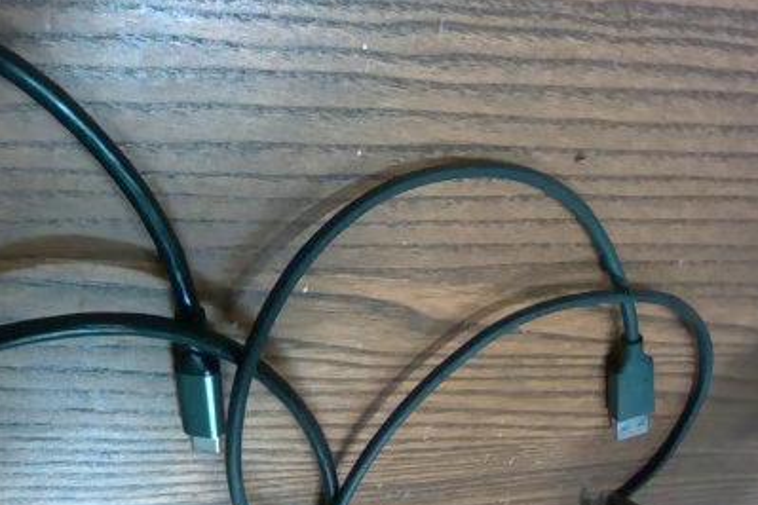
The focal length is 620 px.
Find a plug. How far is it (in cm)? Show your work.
Pixel: (627, 363)
Endpoints: (606, 390), (654, 390)
Apparent span = 654 - 606 = 48 px
Real span ≈ 1.7 cm
Depth = focal length · real span / apparent span = 620 · 1.7 / 48 = 22.0 cm
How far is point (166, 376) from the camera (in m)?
0.153
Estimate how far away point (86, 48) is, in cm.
11.5
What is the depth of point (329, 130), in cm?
13.9
